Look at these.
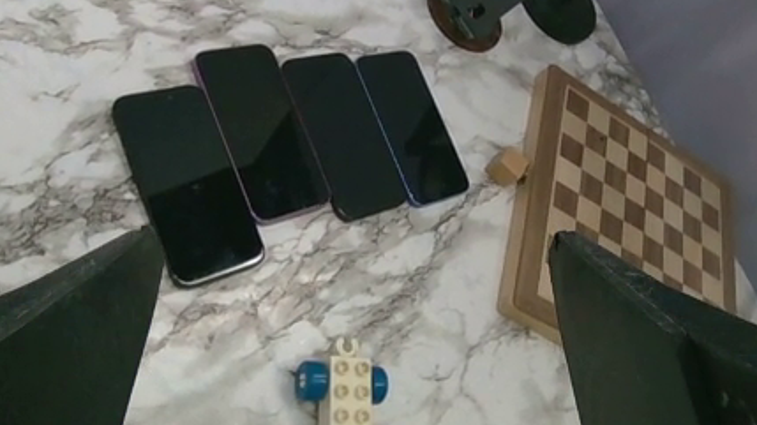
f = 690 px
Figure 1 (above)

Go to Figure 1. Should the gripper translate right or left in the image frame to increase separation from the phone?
Right
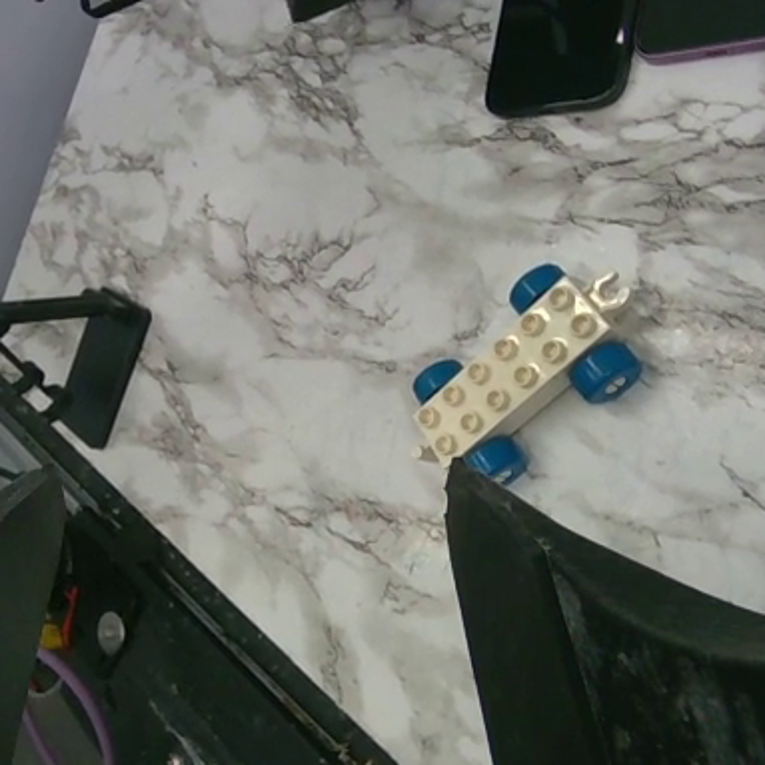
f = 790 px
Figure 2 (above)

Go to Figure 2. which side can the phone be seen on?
Right
